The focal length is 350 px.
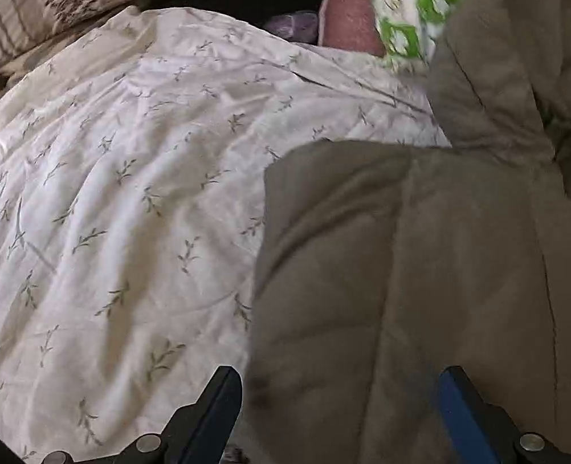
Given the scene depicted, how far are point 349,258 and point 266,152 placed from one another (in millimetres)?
165

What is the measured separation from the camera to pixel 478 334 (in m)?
0.110

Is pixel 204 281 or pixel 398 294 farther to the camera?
pixel 204 281

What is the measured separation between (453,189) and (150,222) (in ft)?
0.597

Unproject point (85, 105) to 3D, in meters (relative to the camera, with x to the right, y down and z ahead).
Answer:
(-0.212, -0.137, 0.307)

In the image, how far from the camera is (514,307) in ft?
0.369

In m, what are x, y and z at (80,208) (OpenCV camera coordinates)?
(-0.152, -0.022, 0.227)

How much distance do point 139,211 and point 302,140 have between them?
14.8cm

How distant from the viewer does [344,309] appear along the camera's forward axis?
0.426 ft

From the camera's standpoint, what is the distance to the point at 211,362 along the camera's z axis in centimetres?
16.8

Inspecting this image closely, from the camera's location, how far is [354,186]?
0.543 feet

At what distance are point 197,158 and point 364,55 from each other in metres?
0.218

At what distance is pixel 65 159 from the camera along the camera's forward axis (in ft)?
0.861

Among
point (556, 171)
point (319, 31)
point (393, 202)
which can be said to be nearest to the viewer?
point (393, 202)

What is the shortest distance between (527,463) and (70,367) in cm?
20.0

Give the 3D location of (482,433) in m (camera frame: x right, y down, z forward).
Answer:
(0.048, 0.049, 0.066)

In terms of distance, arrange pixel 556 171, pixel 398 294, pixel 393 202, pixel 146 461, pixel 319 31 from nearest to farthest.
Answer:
pixel 146 461 < pixel 398 294 < pixel 393 202 < pixel 556 171 < pixel 319 31

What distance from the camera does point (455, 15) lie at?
0.690 ft

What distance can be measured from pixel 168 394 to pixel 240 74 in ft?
0.982

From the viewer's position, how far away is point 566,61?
20.5 centimetres

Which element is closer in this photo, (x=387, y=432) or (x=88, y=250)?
(x=387, y=432)

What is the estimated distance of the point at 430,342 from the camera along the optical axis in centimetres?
11.5

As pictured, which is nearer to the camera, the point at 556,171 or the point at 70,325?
the point at 70,325
